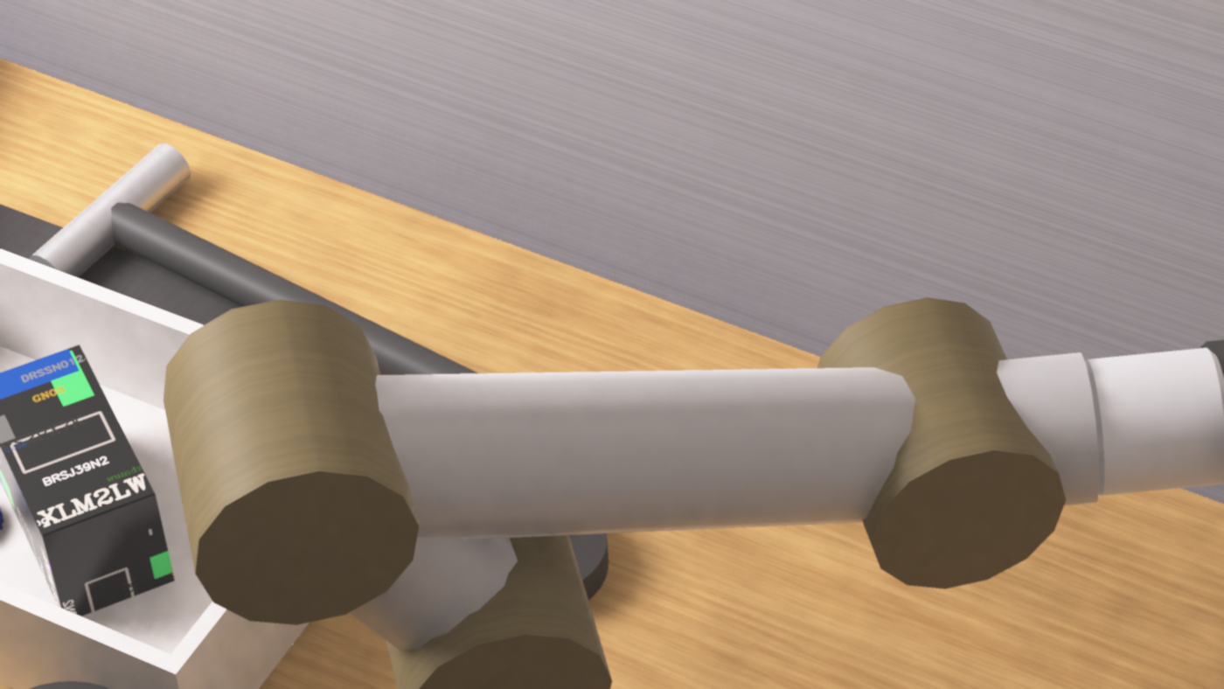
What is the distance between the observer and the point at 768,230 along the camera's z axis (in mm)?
2125

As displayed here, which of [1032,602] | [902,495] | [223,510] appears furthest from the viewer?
[1032,602]

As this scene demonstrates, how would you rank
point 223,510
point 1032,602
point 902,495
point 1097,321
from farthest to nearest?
point 1097,321 > point 1032,602 > point 902,495 > point 223,510

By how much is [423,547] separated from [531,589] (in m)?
0.06

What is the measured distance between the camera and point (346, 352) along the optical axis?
4.247 feet

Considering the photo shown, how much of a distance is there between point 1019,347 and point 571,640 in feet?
2.62

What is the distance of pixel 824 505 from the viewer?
4.559 ft

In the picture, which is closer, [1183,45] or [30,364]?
[30,364]

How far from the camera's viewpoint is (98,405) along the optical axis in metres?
1.61

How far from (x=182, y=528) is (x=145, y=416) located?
0.09 metres

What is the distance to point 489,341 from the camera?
5.675ft

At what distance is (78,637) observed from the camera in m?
1.50

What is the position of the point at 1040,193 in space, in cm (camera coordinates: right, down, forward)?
(27.1, -9.5, 197.1)

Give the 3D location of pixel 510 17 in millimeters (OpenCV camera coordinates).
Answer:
(-69, -222, 2115)

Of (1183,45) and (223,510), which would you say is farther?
(1183,45)

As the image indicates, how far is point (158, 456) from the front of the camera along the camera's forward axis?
65.92 inches

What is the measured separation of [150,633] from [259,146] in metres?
0.82

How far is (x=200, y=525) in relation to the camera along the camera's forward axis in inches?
49.01

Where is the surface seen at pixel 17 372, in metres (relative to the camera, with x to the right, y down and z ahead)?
(-0.310, 0.015, 1.627)

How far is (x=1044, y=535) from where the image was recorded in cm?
143.2

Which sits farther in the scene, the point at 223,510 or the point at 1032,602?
the point at 1032,602

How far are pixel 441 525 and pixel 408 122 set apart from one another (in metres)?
0.97

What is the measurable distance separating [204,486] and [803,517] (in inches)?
11.29
